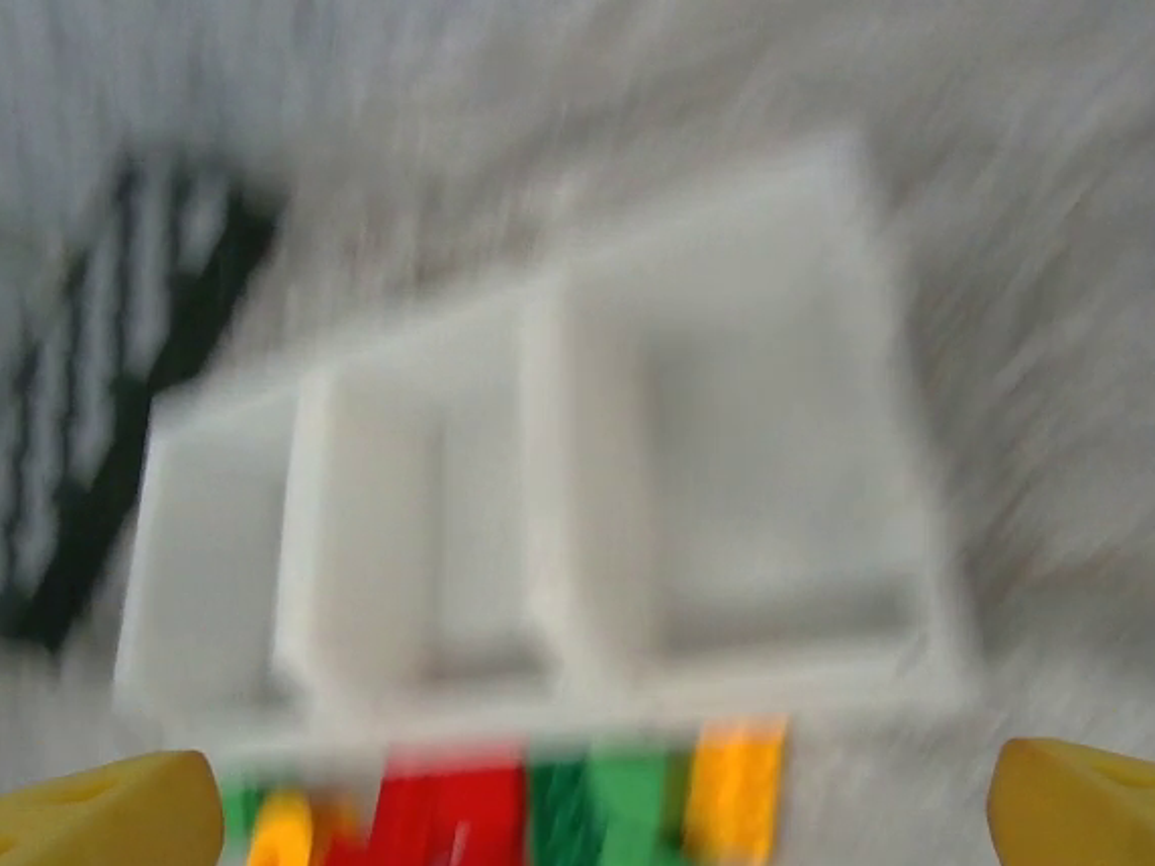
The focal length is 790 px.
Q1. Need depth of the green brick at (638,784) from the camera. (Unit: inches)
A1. About 10.9 inches.

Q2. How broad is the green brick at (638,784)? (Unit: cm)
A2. About 3.4 centimeters.

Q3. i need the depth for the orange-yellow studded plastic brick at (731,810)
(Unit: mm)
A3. About 275 millimeters.

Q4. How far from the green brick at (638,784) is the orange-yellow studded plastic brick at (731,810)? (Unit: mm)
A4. About 34 millimeters.

